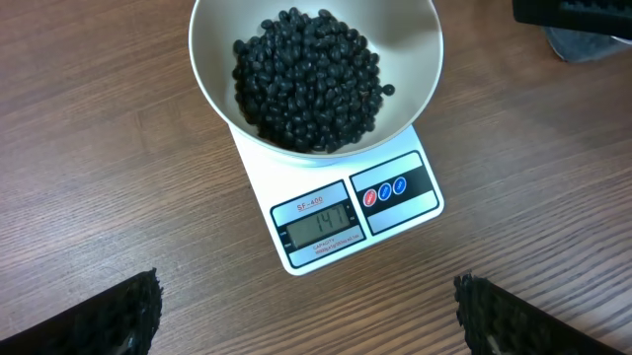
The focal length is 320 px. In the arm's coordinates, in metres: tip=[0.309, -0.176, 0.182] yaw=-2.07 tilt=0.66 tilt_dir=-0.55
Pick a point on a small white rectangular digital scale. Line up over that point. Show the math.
Small white rectangular digital scale: pixel (339, 206)
Where the gripper would land: (306, 261)
Offset right in the picture ≈ 0.027 m
Offset up in the picture ≈ 0.047 m
Picture right, in the arm's axes = (cos(yaw), sin(yaw)) = (cos(-2.07), sin(-2.07)) = (-0.479, -0.878)
Picture up, in the arm's axes = (-sin(yaw), cos(yaw)) = (0.878, -0.479)
Move = offset right × picture right + offset up × picture up = 0.027 × (-0.479, -0.878) + 0.047 × (0.878, -0.479) = (0.028, -0.046) m
Target = tip + move = (0.309, -0.176) + (0.028, -0.046) = (0.337, -0.222) m
Length of the move = √(0.028² + (-0.046)²) = 0.054 m
Lined up before moving (within 0.02 m)? 0.054 ≥ 0.02, so no
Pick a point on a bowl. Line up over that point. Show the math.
Bowl: pixel (398, 25)
Where the gripper would land: (306, 261)
Offset right in the picture ≈ 0.068 m
Offset up in the picture ≈ 0.184 m
Picture right, in the arm's axes = (cos(yaw), sin(yaw)) = (cos(-2.07), sin(-2.07)) = (-0.479, -0.878)
Picture up, in the arm's axes = (-sin(yaw), cos(yaw)) = (0.878, -0.479)
Move = offset right × picture right + offset up × picture up = 0.068 × (-0.479, -0.878) + 0.184 × (0.878, -0.479) = (0.129, -0.148) m
Target = tip + move = (0.309, -0.176) + (0.129, -0.148) = (0.438, -0.324) m
Length of the move = √(0.129² + (-0.148)²) = 0.196 m
Lined up before moving (within 0.02 m)? 0.196 ≥ 0.02, so no
